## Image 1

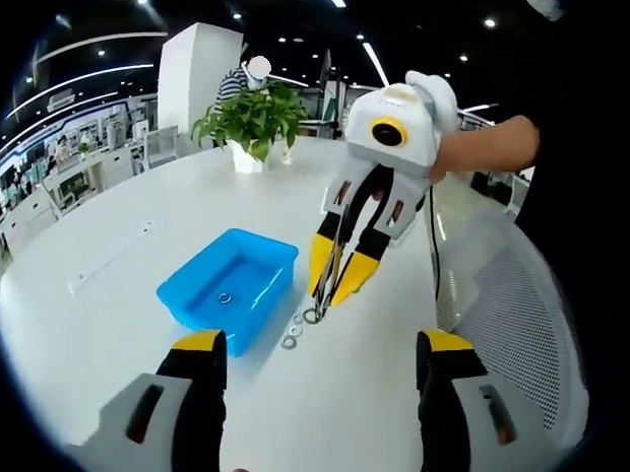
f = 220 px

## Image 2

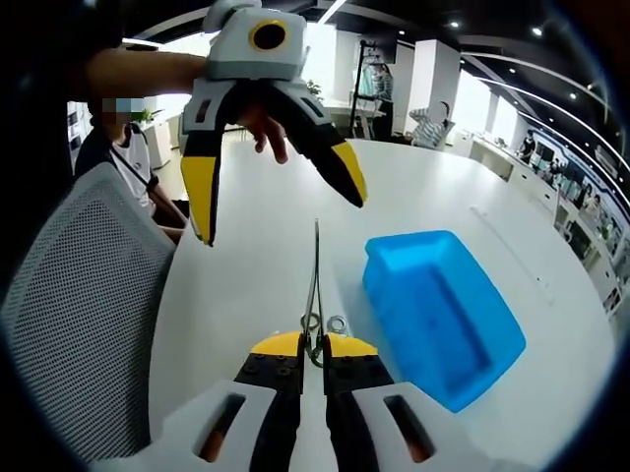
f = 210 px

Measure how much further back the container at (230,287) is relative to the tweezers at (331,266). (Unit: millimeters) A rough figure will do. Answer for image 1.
118 millimeters

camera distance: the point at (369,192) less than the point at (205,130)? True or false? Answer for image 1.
true

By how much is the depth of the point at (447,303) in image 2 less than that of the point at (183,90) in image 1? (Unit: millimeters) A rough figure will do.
1897 millimeters

